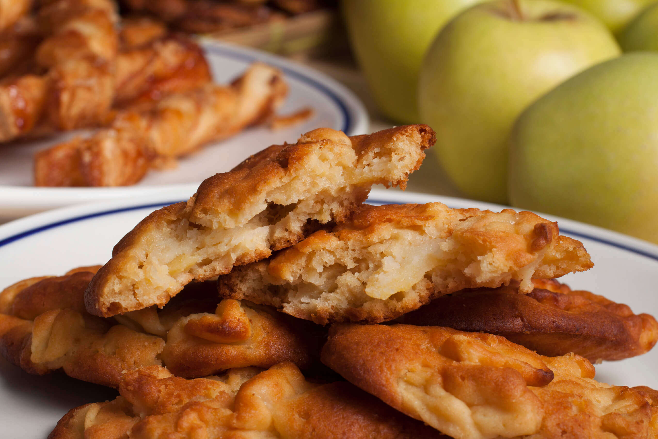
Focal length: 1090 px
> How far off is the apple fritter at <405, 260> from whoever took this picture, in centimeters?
27.7 cm.
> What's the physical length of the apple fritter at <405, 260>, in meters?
0.092 m.
